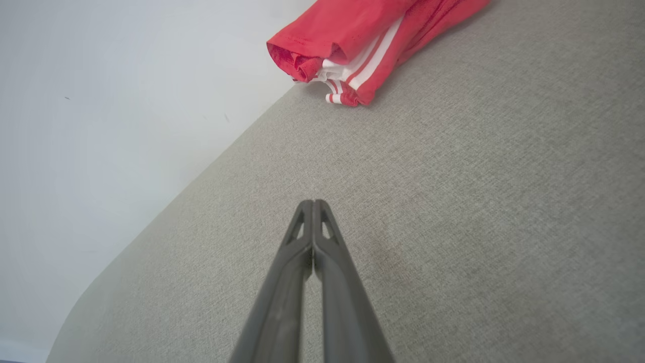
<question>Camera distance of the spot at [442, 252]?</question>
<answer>Somewhere near 12.4 cm.</answer>
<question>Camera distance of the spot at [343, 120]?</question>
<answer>Somewhere near 22.6 cm.</answer>
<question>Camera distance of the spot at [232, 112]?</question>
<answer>Somewhere near 52.9 cm.</answer>
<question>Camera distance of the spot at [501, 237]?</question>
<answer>Somewhere near 11.4 cm.</answer>
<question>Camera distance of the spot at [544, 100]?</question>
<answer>Somewhere near 13.5 cm.</answer>
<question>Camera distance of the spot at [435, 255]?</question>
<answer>Somewhere near 12.5 cm.</answer>
